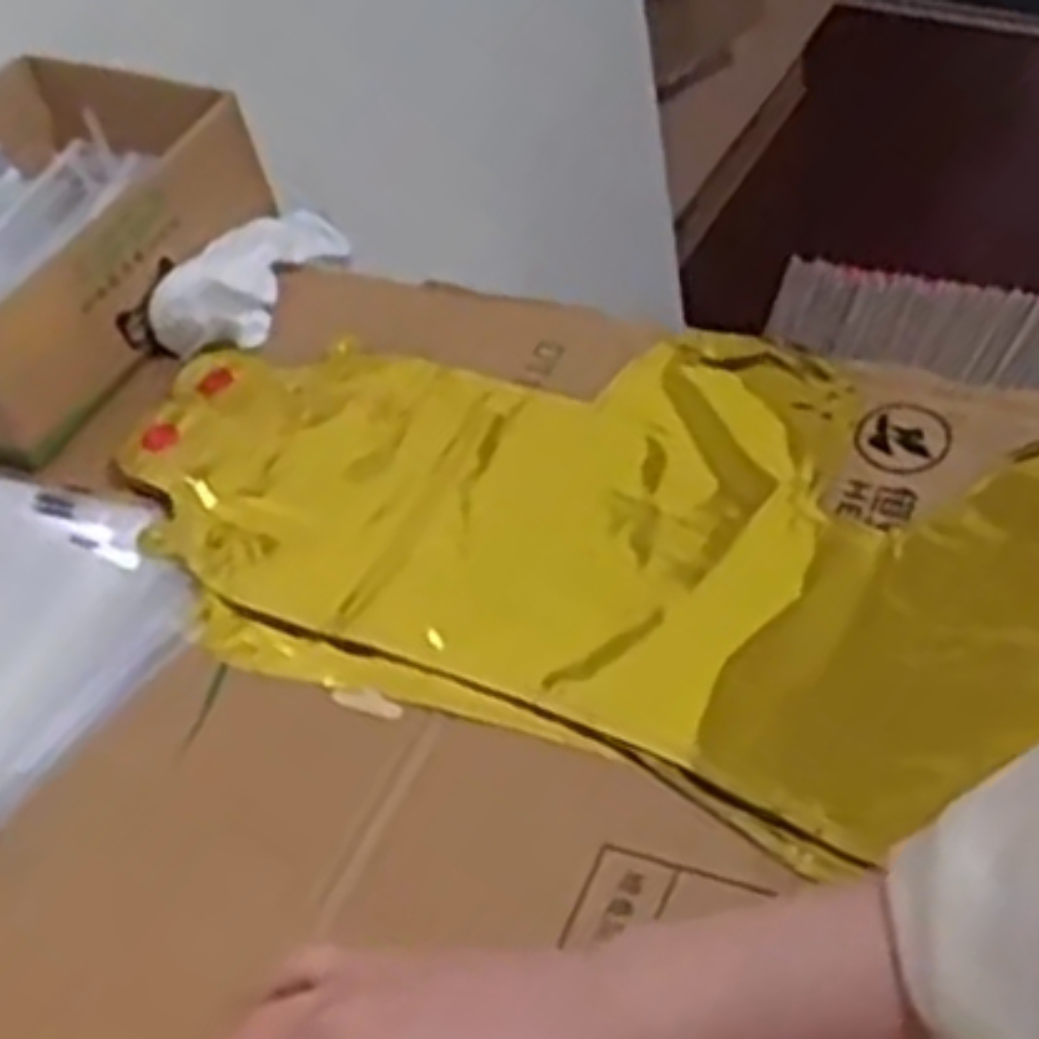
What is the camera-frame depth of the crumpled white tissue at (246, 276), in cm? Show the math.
Edge pixels: (171, 354), (314, 211)
Actual size across the view: about 9.1 cm
Size in pixels = sqrt((314 - 171)^2 + (354 - 211)^2) = 202 px
Focal length: about 1570 px
Distance = focal length * actual size / size in pixels = 1570 * 9.1 / 202 = 70.7 cm
